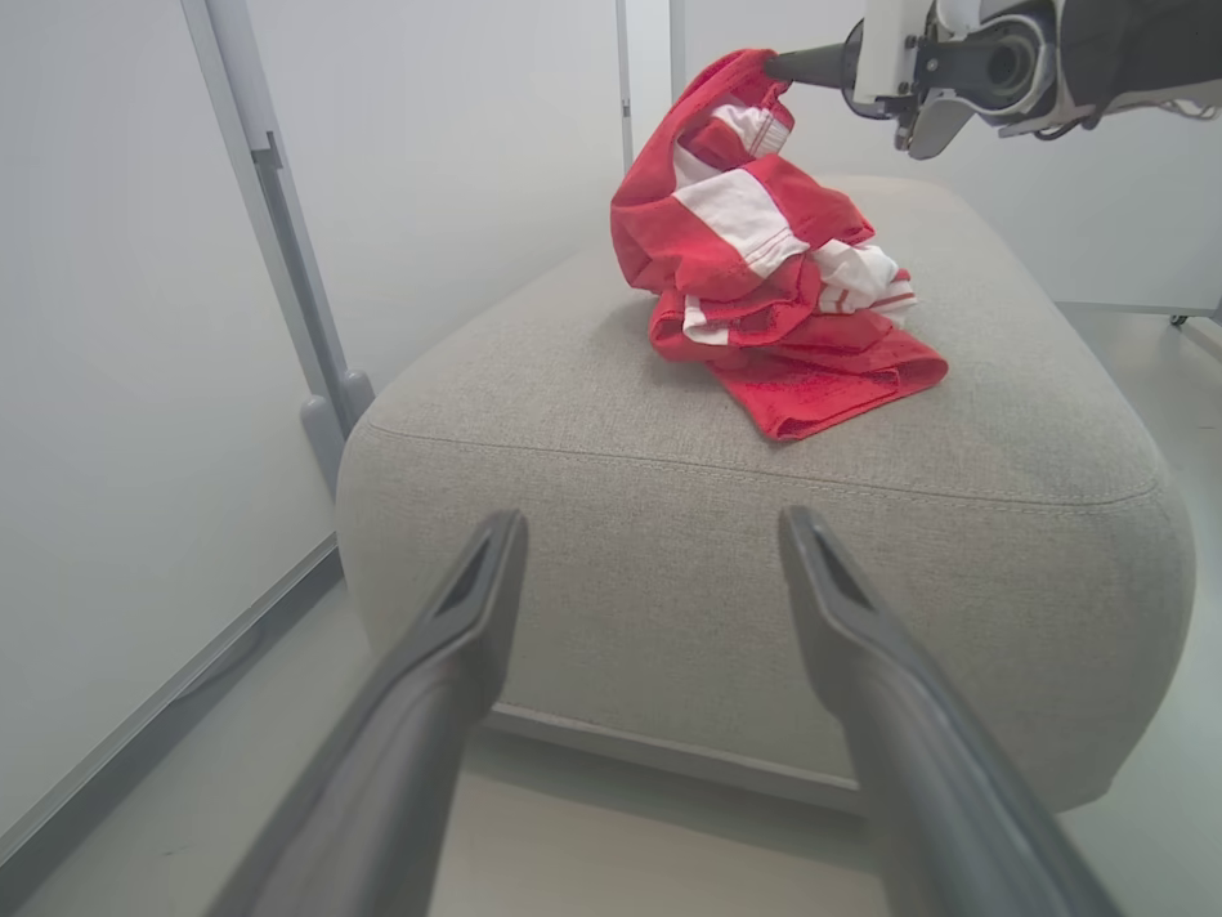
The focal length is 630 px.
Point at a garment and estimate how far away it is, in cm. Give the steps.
Position in the image: (786, 296)
Opposite edges: (664, 120), (846, 418)
Size in the image = √((846 - 664)² + (418 - 120)²) = 349 px
Actual size ≈ 21.8 cm
Depth = focal length · actual size / size in the image = 630 · 21.8 / 349 = 39.4 cm
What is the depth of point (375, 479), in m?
0.43
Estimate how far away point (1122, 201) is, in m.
1.32
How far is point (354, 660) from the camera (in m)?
0.70
